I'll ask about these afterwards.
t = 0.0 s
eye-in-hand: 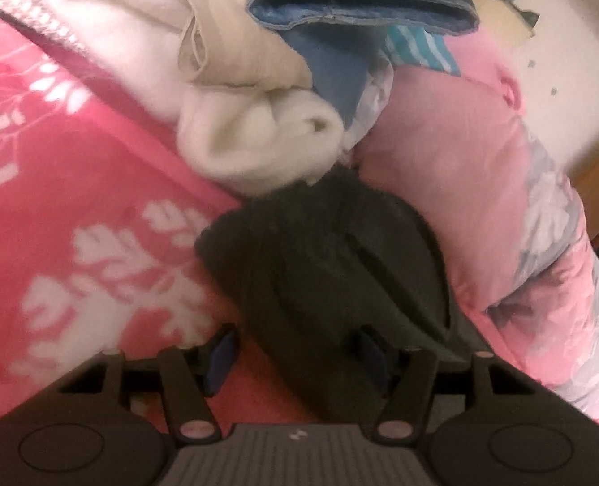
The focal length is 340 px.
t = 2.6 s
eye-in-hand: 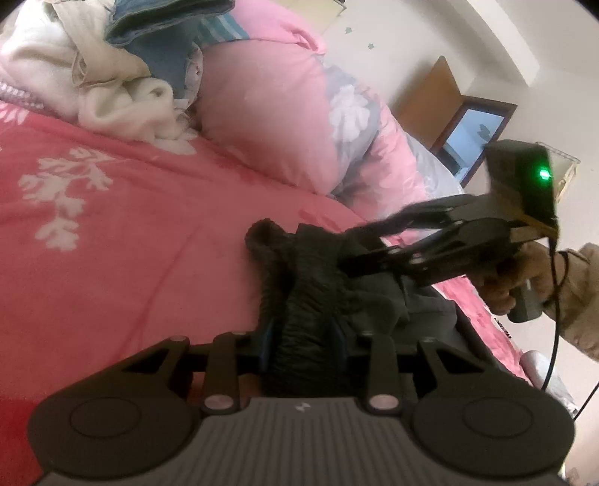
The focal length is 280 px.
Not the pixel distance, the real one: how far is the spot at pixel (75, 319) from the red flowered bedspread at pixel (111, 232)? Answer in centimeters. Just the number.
8

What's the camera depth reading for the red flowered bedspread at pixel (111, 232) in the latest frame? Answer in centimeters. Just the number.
15

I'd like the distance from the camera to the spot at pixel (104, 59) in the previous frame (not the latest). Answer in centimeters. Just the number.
17

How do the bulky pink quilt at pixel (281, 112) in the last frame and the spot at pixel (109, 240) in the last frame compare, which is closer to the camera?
spot at pixel (109, 240) in the last frame

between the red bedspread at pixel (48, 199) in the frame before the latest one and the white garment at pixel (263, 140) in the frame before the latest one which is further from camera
white garment

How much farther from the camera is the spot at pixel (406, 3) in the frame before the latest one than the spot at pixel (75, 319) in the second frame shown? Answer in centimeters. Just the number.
8

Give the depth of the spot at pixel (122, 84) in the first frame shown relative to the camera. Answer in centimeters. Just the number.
19

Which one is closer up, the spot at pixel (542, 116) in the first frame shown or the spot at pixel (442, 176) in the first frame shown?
spot at pixel (442, 176) in the first frame shown

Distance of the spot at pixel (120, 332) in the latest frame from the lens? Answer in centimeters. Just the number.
11

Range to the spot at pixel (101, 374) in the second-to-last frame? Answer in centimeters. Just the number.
8

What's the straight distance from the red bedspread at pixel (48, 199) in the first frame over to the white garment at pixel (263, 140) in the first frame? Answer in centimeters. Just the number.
15

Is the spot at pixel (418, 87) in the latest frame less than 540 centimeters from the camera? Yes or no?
Yes

